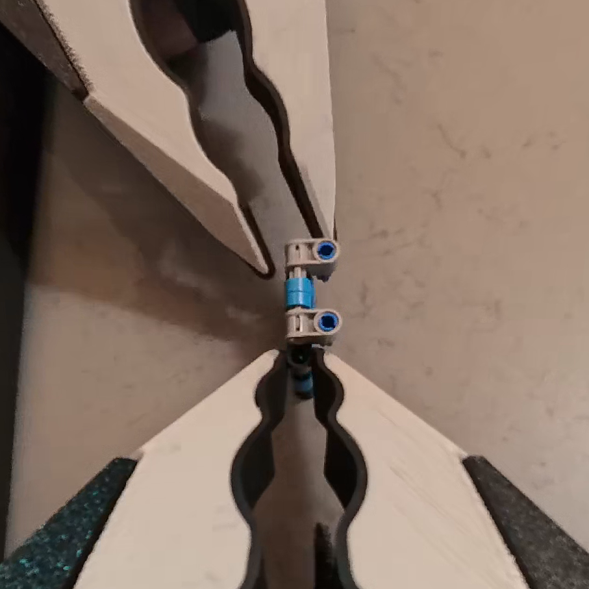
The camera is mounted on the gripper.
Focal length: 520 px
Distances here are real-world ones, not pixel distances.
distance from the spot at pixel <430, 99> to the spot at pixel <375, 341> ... 4 in
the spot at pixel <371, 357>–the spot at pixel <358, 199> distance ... 3 in
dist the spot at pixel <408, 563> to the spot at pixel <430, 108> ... 8 in
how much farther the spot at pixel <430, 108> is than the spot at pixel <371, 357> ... 2 in
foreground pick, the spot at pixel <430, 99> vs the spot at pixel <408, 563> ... The spot at pixel <408, 563>
